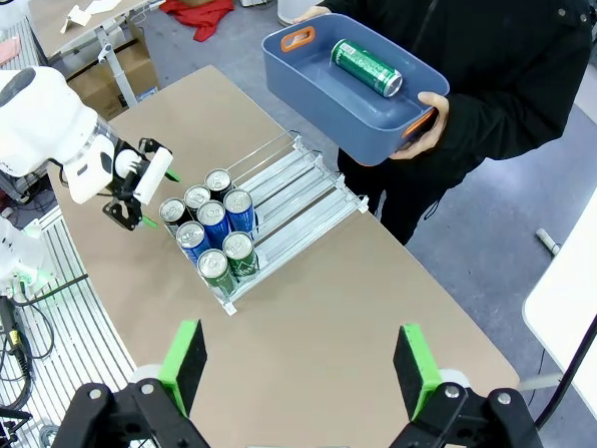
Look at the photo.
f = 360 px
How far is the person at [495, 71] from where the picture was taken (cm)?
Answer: 54.9 centimetres
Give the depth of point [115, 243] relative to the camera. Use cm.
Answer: 76.0 centimetres
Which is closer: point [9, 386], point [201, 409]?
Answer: Point [201, 409]
